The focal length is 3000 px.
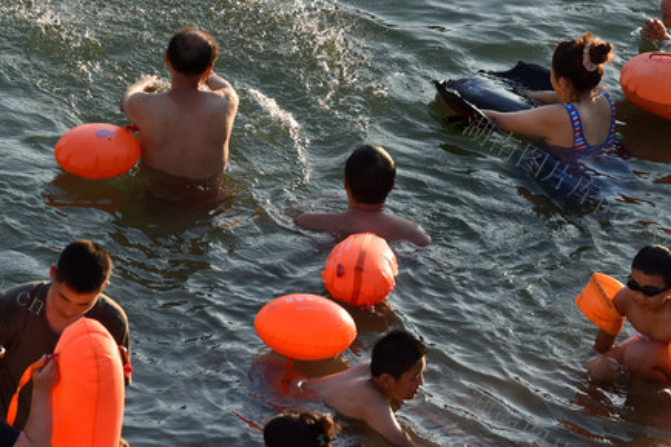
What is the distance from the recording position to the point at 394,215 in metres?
22.5

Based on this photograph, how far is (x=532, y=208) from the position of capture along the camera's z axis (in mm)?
23558

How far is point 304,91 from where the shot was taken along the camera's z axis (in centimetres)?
2537

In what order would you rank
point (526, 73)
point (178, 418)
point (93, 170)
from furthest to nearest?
point (526, 73)
point (93, 170)
point (178, 418)

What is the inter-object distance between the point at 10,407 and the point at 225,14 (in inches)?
583

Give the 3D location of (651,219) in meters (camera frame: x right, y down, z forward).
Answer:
(2.49, -0.03, 23.67)

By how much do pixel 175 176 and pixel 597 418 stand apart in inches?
173

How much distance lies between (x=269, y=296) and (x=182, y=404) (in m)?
2.53

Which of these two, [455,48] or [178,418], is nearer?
[178,418]

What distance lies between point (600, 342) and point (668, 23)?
692 centimetres

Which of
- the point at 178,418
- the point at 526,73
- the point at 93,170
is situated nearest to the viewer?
the point at 178,418

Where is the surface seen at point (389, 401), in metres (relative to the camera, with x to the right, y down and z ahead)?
(0.32, 1.05, 17.58)

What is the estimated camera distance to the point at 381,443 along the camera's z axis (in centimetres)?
1773

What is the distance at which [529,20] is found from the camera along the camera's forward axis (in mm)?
28353

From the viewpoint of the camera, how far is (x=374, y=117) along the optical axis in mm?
25187

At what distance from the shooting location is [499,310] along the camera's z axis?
2114cm

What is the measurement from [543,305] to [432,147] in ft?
12.4

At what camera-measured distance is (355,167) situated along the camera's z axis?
21010 millimetres

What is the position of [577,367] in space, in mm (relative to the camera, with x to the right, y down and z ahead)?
(1624, 968, 20120)

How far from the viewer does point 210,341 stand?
19491 mm

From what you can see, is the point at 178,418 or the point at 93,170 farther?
the point at 93,170

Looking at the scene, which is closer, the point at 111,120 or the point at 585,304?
the point at 585,304

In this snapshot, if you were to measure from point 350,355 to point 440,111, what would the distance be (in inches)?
247
